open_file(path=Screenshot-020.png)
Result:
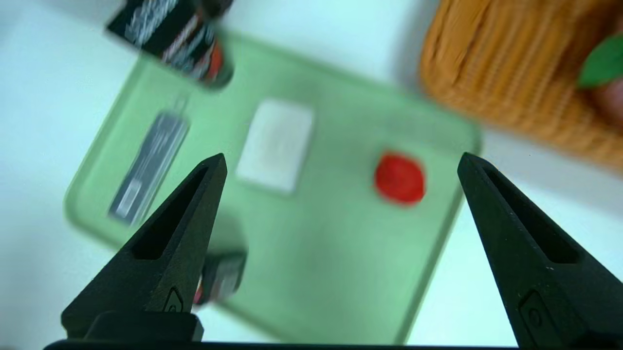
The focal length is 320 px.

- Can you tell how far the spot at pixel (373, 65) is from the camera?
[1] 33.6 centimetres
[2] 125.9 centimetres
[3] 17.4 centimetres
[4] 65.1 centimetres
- 1
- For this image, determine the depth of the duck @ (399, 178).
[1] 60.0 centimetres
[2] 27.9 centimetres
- 2
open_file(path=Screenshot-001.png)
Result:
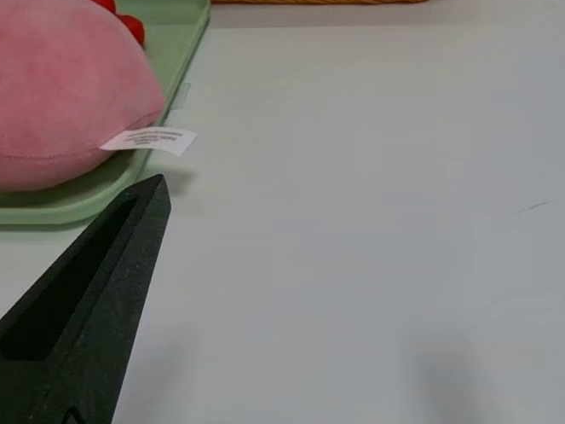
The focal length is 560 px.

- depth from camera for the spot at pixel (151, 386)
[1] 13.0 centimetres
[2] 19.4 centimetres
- 2
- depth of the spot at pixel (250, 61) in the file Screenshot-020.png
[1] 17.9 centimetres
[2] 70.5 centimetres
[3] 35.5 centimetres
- 3
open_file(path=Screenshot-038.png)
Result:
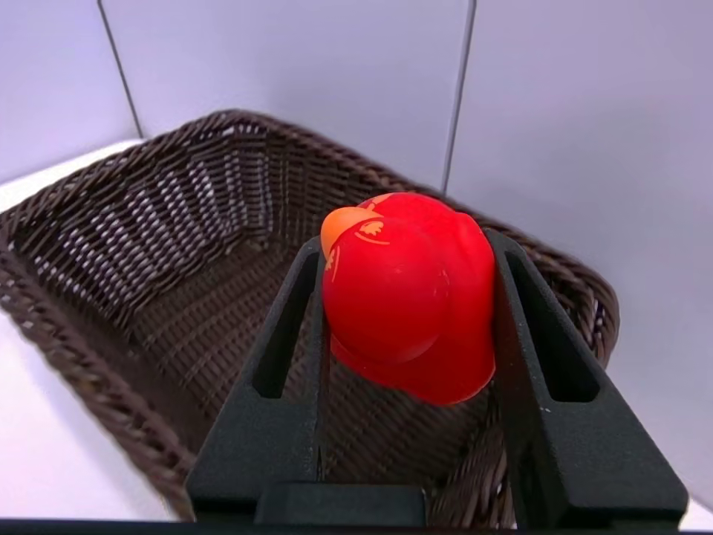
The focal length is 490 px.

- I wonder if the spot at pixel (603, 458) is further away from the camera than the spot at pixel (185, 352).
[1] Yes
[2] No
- 2
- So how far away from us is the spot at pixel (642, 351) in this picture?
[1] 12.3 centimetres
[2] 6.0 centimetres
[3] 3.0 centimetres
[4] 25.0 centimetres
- 4
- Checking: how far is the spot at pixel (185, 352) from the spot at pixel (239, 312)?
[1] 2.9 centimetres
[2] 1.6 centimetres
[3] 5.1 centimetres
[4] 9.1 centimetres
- 3
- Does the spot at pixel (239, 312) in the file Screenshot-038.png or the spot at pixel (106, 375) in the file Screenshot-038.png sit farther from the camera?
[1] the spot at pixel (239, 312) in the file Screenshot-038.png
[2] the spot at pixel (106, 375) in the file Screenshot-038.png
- 1
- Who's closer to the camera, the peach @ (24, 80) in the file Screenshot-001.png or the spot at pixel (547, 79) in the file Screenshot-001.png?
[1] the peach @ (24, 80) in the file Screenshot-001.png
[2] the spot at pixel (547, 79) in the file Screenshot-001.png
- 1
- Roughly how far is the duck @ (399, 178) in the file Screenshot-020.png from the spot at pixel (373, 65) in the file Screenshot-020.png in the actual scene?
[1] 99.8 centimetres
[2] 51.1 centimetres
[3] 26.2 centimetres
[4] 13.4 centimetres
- 4
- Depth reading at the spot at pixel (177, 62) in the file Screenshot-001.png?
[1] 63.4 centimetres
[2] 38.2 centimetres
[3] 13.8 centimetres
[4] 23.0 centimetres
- 2
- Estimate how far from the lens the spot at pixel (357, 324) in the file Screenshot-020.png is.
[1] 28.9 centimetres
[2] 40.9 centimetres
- 1
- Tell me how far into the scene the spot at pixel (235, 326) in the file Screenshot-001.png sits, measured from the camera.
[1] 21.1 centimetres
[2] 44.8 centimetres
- 1
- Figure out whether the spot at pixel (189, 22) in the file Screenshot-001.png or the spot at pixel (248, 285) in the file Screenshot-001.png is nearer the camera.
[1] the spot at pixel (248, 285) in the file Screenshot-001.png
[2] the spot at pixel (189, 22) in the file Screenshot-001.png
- 1
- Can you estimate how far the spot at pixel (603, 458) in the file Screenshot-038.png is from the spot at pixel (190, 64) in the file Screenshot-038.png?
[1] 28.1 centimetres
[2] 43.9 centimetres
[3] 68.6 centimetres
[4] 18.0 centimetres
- 2
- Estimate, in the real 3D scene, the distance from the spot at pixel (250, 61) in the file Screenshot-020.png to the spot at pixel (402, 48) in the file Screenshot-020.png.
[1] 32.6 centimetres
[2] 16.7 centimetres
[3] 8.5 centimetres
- 2
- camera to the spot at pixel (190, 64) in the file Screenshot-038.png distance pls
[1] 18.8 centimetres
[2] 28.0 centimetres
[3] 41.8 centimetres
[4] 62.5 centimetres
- 3
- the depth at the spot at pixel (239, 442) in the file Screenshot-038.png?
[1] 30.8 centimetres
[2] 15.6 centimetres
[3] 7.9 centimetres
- 3
